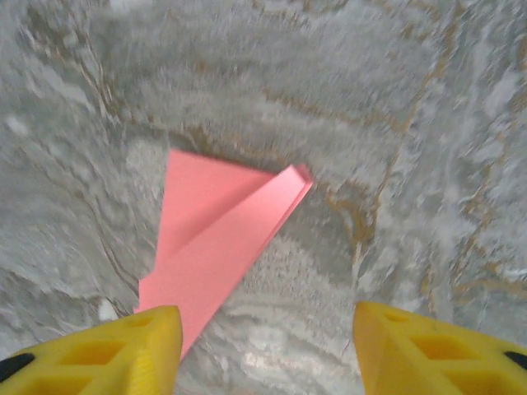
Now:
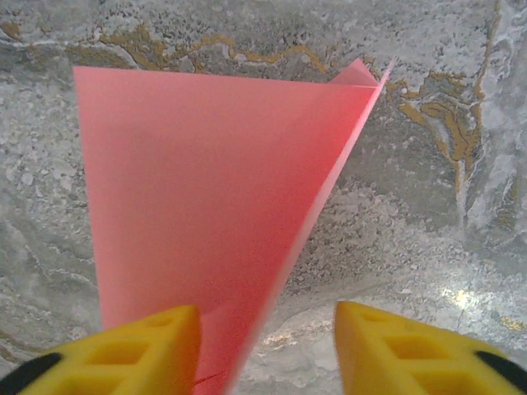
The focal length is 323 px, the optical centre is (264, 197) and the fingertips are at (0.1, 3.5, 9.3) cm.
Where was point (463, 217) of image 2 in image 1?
[355, 281]
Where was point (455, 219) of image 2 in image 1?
[350, 281]
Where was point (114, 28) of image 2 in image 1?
[189, 124]
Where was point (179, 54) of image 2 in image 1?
[214, 142]
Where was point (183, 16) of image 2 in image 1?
[219, 123]
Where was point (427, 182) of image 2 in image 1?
[334, 250]
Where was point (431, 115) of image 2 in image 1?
[343, 208]
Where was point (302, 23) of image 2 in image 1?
[276, 137]
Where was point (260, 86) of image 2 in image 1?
[245, 168]
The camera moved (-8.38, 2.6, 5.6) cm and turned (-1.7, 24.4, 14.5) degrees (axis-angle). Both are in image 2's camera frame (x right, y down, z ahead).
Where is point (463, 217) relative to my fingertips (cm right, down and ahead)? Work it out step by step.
Match in image 1: (355, 281)
Lens distortion: small
Corrected for the turn = (355, 281) rotated by (1.7, -24.4, -14.5) degrees = (232, 261)
Shift in x = 232 - 463 = -231 px
Pixels from centre = 232 - 264 = -32 px
Depth = (focal length · move right - pixels from centre · move ahead) / shift = (323 · (-8.38) - (-32) · 5.6) / (-231) = (-2706.74 - (-179.2)) / (-231) = -2527.54 / (-231) = 10.9 cm
Right of the camera = (x - centre x) · depth / focal length = (463 - 264) · 10.9 / 323 = 6.7 cm
Down from the camera = (y - centre y) · depth / focal length = (217 - 197) · 10.9 / 323 = 0.7 cm
Offset = (right, down, depth) - fingertips = (6.7, 0.7, 10.9) - (0.1, 3.5, 9.3) = (6.6, -2.8, 1.6) cm
Between the fingers? no
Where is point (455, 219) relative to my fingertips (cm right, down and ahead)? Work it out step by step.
Match in image 1: (350, 281)
Lens distortion: small
Corrected for the turn = (350, 281) rotated by (1.7, -24.4, -14.5) degrees = (228, 262)
Shift in x = 228 - 455 = -227 px
Pixels from centre = 228 - 264 = -36 px
Depth = (focal length · move right - pixels from centre · move ahead) / shift = (323 · (-8.38) - (-36) · 5.6) / (-227) = (-2706.74 - (-201.6)) / (-227) = -2505.14 / (-227) = 11.0 cm
Right of the camera = (x - centre x) · depth / focal length = (455 - 264) · 11.0 / 323 = 6.5 cm
Down from the camera = (y - centre y) · depth / focal length = (219 - 197) · 11.0 / 323 = 0.7 cm
Offset = (right, down, depth) - fingertips = (6.5, 0.7, 11.0) - (0.1, 3.5, 9.3) = (6.4, -2.8, 1.7) cm
Between the fingers? no
